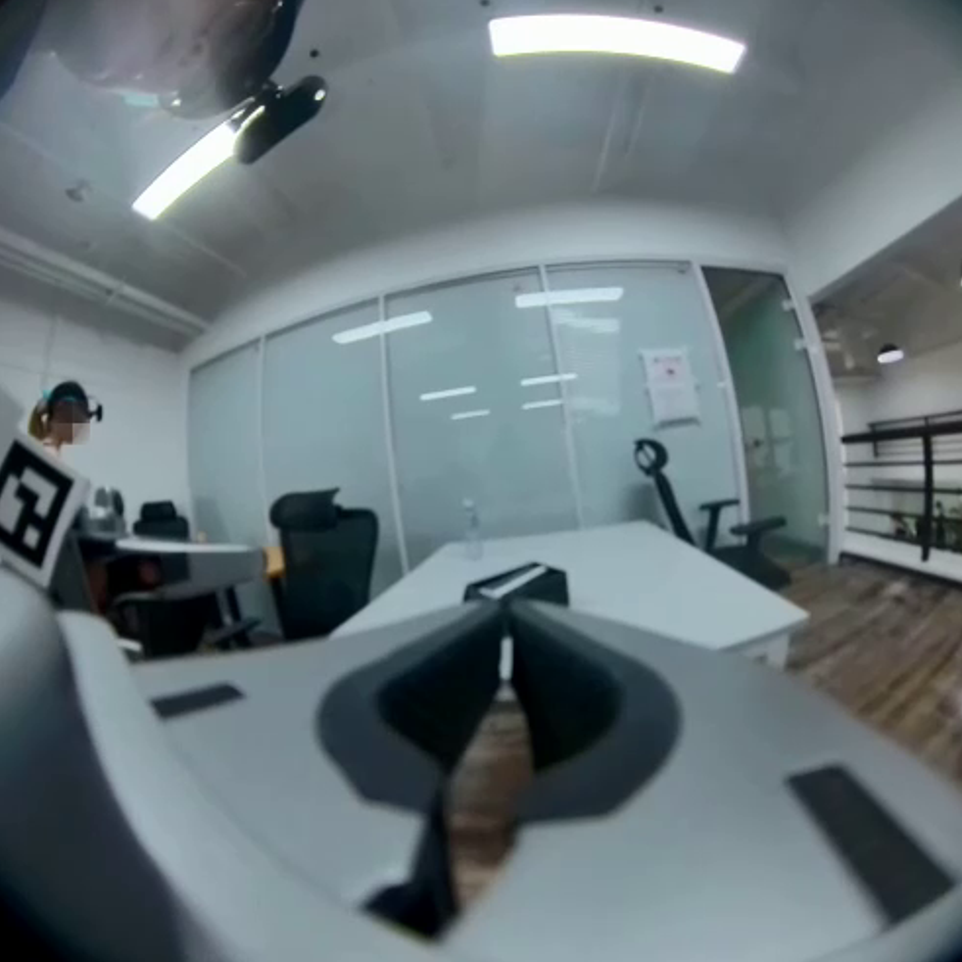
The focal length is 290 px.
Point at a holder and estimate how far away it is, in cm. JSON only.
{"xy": [518, 582], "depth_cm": 62.2}
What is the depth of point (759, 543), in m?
0.976
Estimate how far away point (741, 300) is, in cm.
173.8
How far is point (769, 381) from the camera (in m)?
1.747
